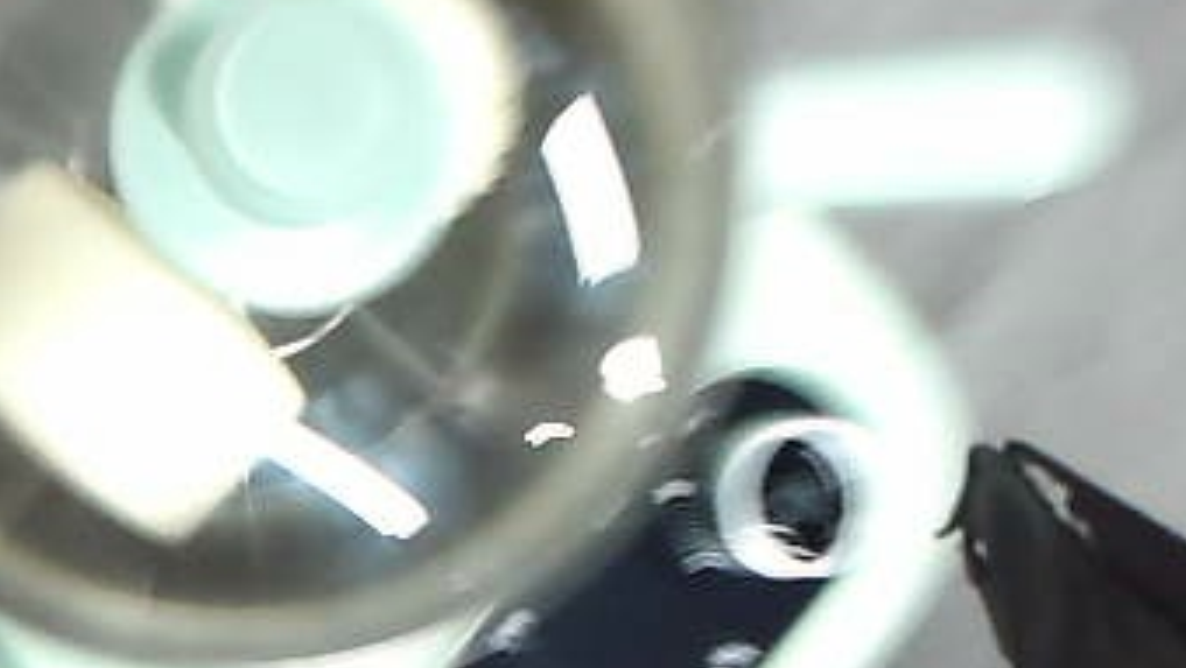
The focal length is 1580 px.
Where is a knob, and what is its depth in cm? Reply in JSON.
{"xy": [792, 484], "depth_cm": 32.1}
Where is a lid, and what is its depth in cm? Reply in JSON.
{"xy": [222, 82], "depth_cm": 19.6}
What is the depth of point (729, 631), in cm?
33.0
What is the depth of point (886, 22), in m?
0.427
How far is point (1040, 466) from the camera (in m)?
0.114
